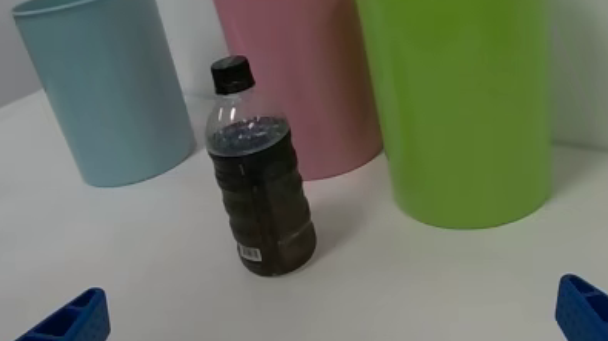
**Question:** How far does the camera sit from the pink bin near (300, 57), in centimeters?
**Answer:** 59.0cm.

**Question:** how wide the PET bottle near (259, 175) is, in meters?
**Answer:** 0.066m.

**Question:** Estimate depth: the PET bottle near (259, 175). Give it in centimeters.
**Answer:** 46.7cm.

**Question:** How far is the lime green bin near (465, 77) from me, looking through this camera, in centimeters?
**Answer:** 45.9cm.

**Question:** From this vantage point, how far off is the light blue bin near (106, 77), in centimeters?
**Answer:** 66.9cm.

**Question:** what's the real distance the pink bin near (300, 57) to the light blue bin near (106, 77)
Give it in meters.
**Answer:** 0.232m.

